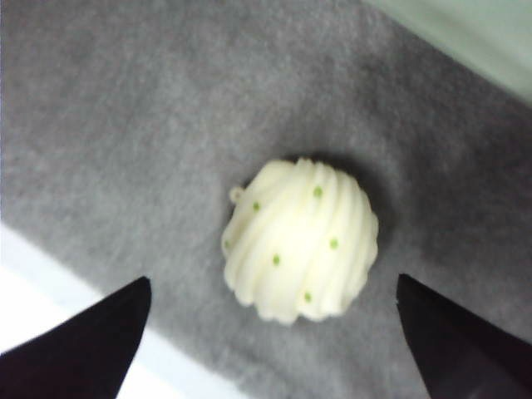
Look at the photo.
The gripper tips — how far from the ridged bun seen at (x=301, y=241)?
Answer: about 0.7 inches
